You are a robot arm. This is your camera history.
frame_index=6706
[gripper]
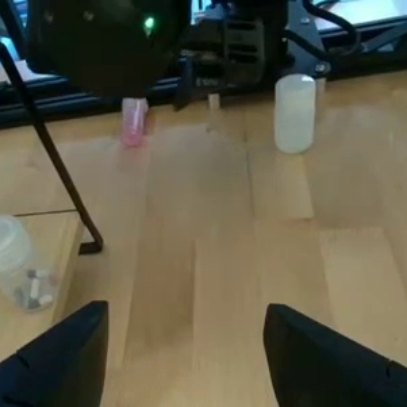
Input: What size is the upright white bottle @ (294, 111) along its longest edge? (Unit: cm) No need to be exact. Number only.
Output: 7
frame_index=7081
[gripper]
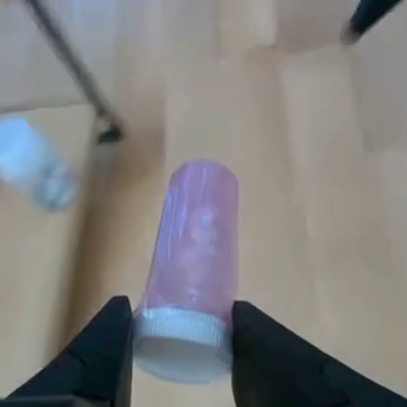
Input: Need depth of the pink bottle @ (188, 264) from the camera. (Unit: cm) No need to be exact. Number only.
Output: 11
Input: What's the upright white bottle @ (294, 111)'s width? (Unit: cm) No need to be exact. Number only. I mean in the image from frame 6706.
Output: 3
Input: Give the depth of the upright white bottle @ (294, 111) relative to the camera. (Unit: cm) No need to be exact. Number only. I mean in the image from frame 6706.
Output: 36
